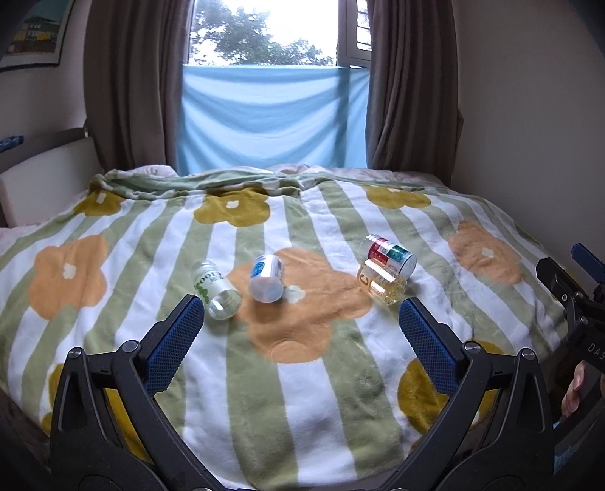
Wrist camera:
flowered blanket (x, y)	x=303, y=378
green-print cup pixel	x=216, y=293
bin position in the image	no bin visible
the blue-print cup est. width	2.2 in
